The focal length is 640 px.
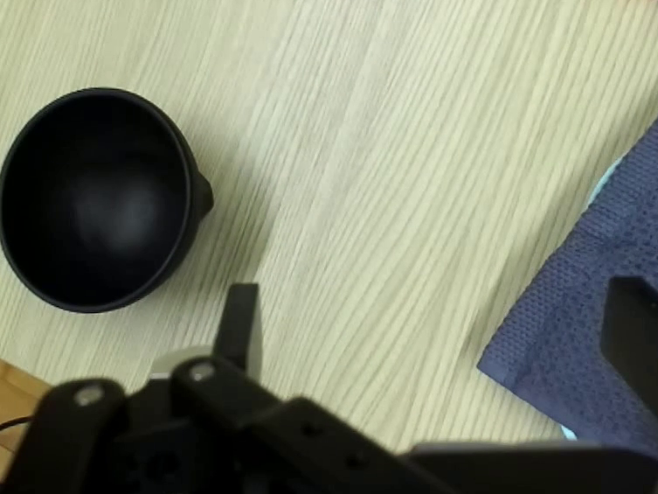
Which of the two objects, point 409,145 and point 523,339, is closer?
point 523,339

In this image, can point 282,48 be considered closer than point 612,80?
No

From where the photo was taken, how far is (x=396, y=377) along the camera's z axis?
0.354 meters

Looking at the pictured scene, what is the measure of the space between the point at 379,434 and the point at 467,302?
0.087 meters

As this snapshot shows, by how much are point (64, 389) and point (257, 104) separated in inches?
11.74

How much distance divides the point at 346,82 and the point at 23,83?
0.228m

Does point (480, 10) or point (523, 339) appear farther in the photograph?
point (480, 10)

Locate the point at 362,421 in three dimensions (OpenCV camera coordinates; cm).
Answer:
(1.8, 9.7, 35.8)

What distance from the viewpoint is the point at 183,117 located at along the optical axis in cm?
39.7

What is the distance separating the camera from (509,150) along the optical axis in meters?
0.346

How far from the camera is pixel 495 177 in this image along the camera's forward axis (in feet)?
1.138

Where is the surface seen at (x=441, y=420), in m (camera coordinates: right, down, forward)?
(0.060, 0.093, 0.347)

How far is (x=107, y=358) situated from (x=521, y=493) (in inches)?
13.99

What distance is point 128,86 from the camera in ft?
1.341

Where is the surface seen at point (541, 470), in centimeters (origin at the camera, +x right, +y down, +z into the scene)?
(3.0, 3.2, 9.2)

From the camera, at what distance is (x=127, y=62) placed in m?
0.410

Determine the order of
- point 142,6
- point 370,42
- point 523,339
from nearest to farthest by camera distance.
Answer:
point 523,339
point 370,42
point 142,6

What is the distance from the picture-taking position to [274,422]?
93 millimetres

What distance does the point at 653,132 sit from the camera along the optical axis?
296mm

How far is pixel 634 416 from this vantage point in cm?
29.6

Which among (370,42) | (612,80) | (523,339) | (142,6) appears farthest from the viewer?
(142,6)

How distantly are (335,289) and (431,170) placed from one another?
0.086 m

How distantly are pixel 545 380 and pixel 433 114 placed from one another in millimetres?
153
